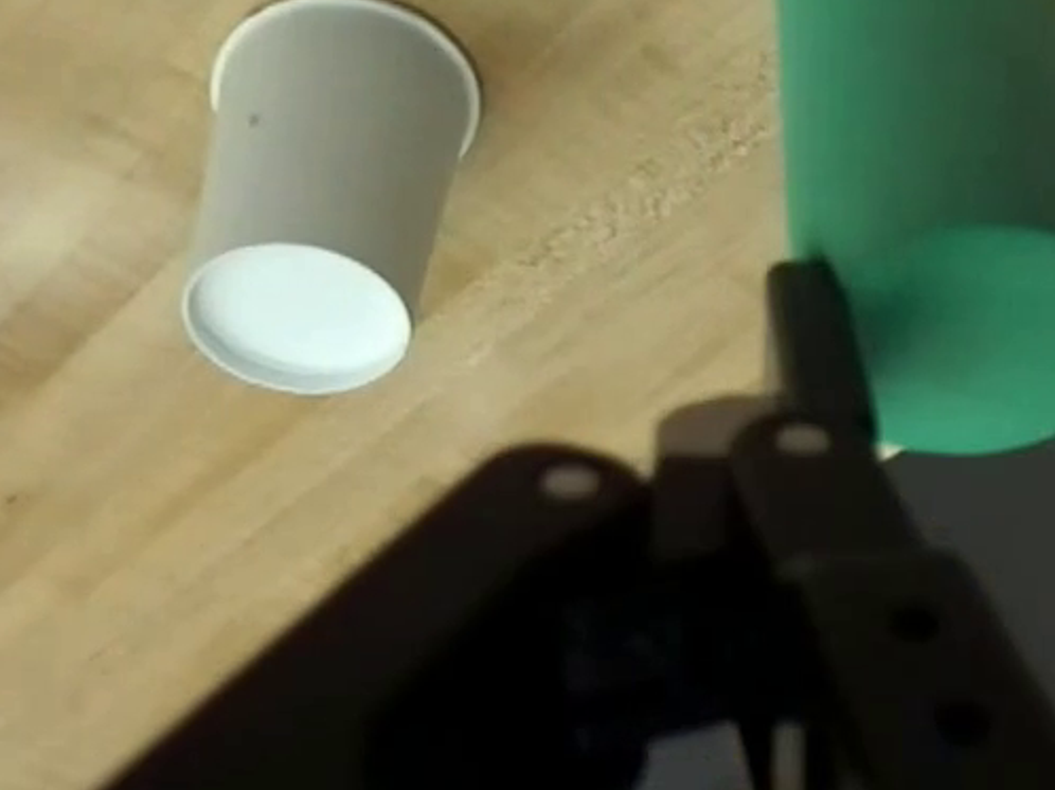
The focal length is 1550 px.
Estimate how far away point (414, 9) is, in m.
0.447
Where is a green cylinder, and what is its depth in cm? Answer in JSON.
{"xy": [948, 164], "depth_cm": 16.2}
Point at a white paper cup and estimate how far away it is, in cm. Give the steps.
Pixel: (346, 94)
Opposite edges: (205, 178), (441, 208)
Span in pixels = √((441 − 205)² + (208 − 178)²) = 238 px
True span ≈ 6.2 cm
Depth = focal length × true span ÷ span in pixels = 1550 × 6.2 ÷ 238 = 40.4 cm
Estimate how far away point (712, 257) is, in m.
0.513
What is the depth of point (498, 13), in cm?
44.8
